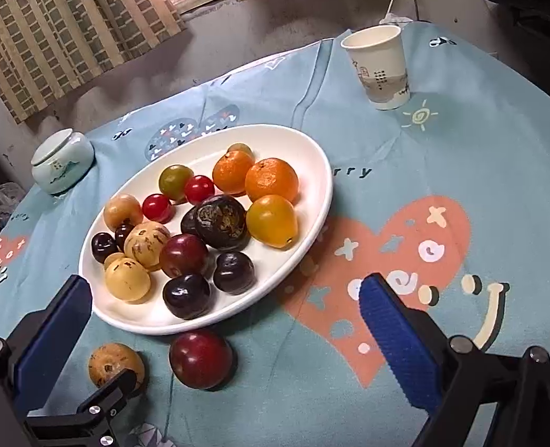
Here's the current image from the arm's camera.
How far apart are the striped fruit at pixel <115, 365> and the plum at pixel <199, 359> in real space, point to point? 7.1 centimeters
please estimate depth for the plum at pixel <199, 359> 17.9 centimeters
what depth is the striped fruit at pixel <115, 365> at 19.5 centimeters
Is pixel <110, 59> nearer the camera than pixel <357, 352>, or is it the reverse? Pixel <357, 352>
How far away does pixel <471, 110> sit from the point where this was shot? 27.2 centimeters
distance from camera to pixel <273, 186>? 26.5 centimeters
